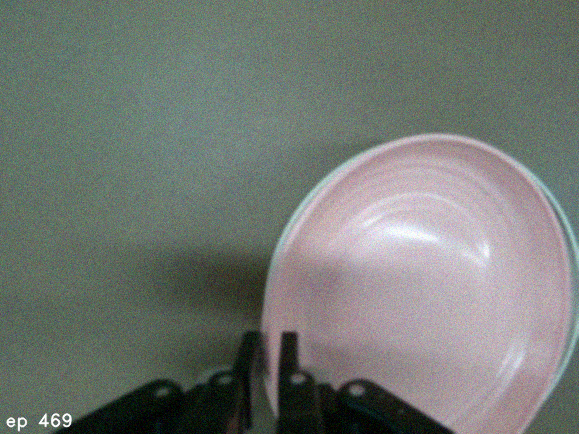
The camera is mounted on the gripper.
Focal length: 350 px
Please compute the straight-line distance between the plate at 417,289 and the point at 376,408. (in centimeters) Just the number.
13.2
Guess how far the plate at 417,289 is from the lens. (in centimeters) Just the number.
22.0
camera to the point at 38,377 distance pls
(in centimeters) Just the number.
20.6
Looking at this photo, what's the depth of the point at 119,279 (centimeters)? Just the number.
20.7
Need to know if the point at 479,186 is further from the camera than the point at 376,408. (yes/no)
yes
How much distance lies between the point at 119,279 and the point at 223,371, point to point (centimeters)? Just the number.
11.8
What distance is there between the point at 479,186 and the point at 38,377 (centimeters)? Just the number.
28.6
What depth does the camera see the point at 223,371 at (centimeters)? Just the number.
12.1
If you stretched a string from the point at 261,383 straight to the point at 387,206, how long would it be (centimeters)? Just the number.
13.3
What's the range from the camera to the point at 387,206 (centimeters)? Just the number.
20.9
